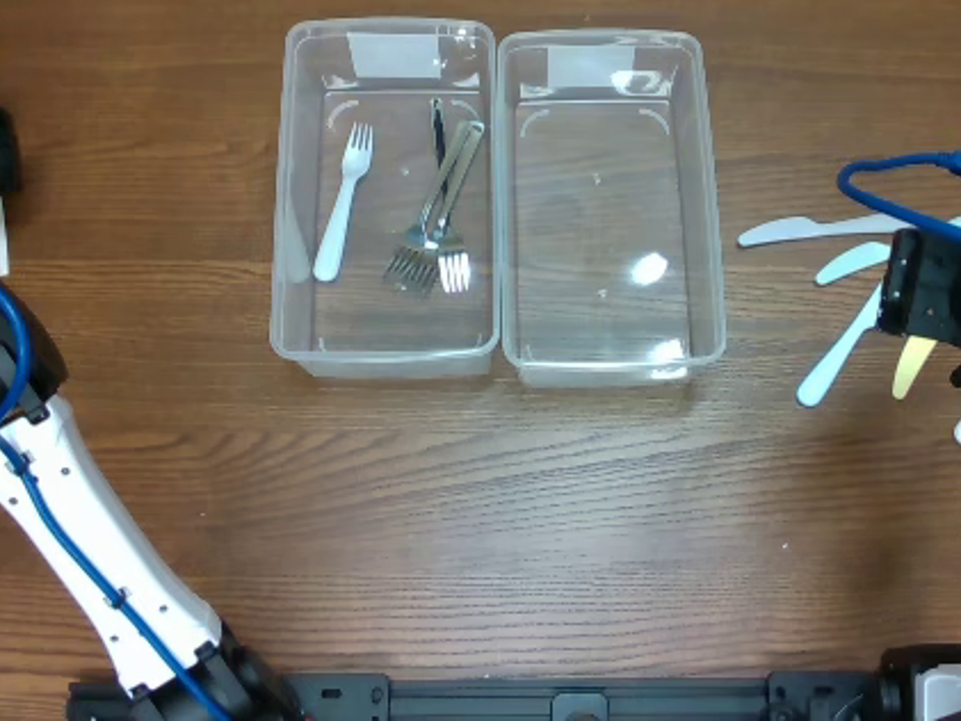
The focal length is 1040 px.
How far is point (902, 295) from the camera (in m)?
0.648
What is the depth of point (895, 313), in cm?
65.4
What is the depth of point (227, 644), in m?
0.699
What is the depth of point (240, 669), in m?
0.695
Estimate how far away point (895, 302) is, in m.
0.648
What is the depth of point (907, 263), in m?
0.648
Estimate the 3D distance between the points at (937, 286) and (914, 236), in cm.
3.8
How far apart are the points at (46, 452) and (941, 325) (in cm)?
54.6
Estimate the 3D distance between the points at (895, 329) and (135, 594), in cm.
50.7
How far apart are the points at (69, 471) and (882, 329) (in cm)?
51.0
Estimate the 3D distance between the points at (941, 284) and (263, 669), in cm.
51.7
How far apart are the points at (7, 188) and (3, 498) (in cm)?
36.6
